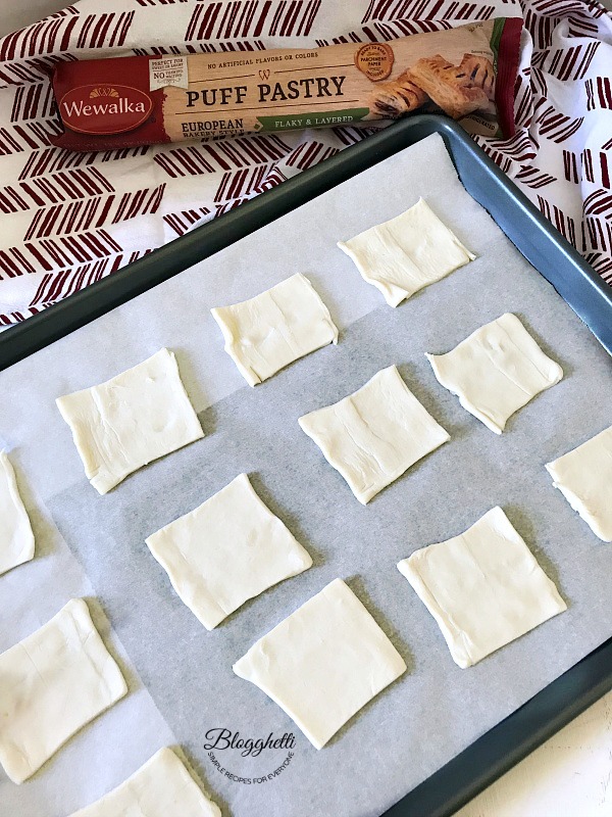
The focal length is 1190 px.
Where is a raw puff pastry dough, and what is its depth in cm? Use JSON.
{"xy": [323, 663], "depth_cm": 55.8}
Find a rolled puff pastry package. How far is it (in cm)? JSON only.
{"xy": [292, 87], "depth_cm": 67.0}
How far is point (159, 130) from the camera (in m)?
0.672
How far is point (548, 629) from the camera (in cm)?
56.6
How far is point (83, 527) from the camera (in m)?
0.582
